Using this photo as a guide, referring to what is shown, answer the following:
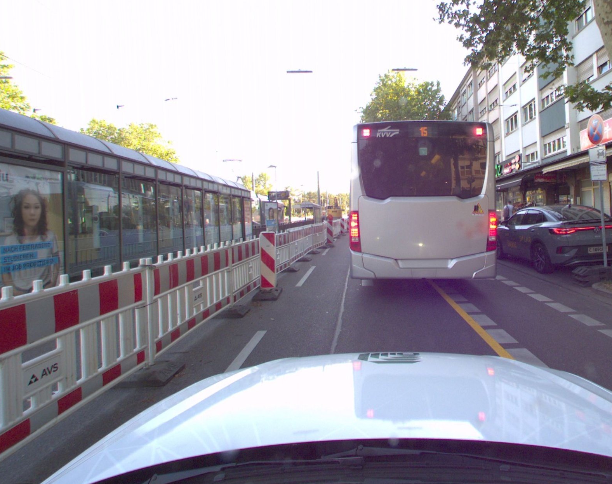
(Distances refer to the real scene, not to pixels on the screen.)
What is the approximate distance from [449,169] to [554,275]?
4237 millimetres

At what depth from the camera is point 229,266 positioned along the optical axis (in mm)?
6054

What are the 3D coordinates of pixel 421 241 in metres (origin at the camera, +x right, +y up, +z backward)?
(1.95, 0.00, -6.05)

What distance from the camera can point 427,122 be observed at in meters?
6.00

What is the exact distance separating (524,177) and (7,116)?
68.1 feet

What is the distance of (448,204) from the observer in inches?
232

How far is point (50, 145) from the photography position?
6.43 m

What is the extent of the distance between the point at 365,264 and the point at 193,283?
2688mm

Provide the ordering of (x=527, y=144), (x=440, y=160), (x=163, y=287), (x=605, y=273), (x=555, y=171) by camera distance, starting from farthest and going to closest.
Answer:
(x=527, y=144) → (x=555, y=171) → (x=605, y=273) → (x=440, y=160) → (x=163, y=287)

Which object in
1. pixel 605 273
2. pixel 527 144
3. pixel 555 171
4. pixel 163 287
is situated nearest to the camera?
pixel 163 287

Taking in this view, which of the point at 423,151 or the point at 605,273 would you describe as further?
the point at 605,273

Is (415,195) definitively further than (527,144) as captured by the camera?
No

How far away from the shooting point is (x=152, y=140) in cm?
6863

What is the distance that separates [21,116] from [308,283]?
5391 millimetres

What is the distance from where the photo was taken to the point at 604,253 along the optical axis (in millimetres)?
6462

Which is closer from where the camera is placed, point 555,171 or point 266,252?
point 266,252

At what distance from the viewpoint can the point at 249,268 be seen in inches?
284

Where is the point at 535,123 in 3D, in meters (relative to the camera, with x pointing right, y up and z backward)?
(14.58, 7.36, -21.07)

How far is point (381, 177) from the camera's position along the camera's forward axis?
6145 mm

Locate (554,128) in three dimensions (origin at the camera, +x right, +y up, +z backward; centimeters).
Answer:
(1370, 616, -1811)

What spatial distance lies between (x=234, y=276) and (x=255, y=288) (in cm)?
123

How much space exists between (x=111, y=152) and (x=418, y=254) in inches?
245

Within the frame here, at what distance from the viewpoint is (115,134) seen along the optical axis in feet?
215
